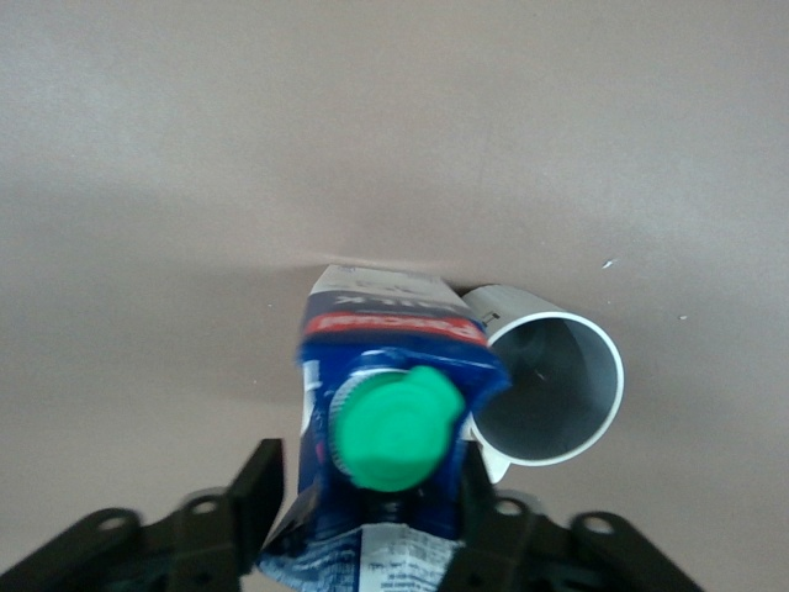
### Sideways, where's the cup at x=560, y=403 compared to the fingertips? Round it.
10 centimetres right

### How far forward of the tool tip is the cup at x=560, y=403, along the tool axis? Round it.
9 centimetres

